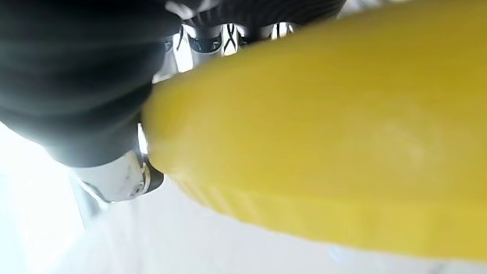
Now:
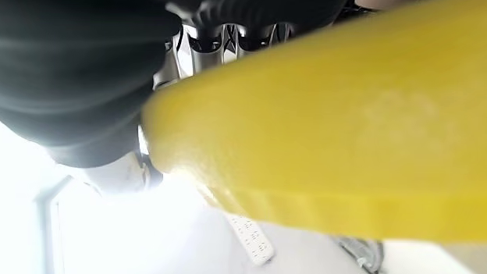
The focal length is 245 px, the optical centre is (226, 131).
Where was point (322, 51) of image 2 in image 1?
on the gripper
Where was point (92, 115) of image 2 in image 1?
moved
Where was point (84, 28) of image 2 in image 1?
on the gripper
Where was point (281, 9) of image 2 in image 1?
on the gripper
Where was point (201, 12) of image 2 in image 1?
on the gripper
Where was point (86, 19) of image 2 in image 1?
on the gripper
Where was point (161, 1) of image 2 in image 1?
on the gripper
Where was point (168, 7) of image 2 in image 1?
on the gripper
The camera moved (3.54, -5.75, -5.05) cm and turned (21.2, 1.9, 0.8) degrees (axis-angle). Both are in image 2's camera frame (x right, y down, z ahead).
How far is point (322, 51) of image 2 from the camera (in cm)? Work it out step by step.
Same point in image 1: it moves with the camera, so can't triangulate
Depth ≈ 3.6 cm
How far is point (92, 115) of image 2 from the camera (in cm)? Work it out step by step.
Same point in image 1: it moved, so can't triangulate
Depth ≈ 7.2 cm
